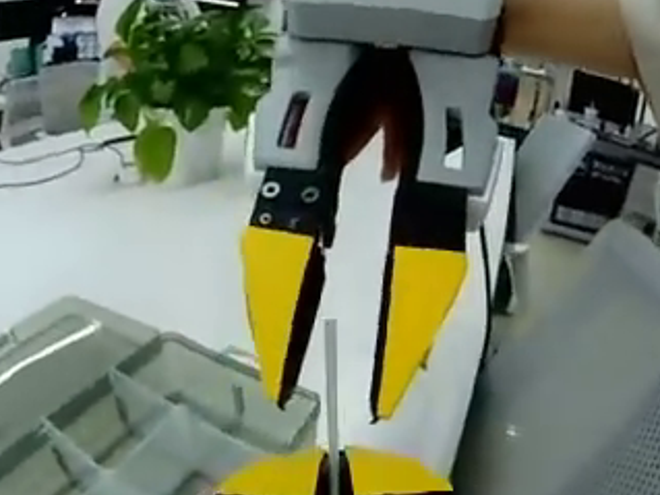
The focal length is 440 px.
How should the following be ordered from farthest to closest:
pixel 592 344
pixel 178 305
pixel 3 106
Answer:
pixel 3 106, pixel 178 305, pixel 592 344

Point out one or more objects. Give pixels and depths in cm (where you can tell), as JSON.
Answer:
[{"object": "box", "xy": [104, 425], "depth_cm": 21.9}, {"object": "short clear divider", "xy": [330, 382]}]

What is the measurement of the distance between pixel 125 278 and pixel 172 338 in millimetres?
179

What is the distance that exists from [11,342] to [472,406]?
0.35 m

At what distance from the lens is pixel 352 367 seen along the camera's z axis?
0.32 metres

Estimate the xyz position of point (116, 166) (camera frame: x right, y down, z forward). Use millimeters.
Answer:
(-412, -158, 764)

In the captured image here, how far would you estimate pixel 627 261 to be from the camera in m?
0.22

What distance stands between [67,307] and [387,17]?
307 millimetres

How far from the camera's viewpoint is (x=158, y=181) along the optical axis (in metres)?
0.63

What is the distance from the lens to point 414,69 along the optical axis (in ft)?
0.47

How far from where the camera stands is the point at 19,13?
256.6cm

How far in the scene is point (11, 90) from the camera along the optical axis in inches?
77.86

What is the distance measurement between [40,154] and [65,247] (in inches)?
22.70

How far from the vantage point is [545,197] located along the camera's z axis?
3.680 feet

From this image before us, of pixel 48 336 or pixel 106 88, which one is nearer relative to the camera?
pixel 48 336

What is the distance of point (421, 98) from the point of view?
0.460 feet

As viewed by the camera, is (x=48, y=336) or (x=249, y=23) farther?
(x=249, y=23)

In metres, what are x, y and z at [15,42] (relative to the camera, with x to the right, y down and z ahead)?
(-2.891, -1.904, 2.915)
